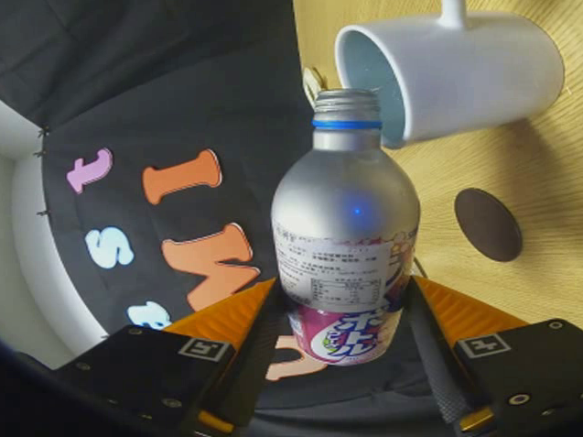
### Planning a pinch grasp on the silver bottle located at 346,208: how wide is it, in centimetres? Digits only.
5.6

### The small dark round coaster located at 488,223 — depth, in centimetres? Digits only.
20.4

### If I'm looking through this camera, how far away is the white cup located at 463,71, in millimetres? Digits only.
85

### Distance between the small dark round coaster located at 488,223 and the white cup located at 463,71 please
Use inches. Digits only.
6.4

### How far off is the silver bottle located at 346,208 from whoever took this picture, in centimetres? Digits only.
10.1

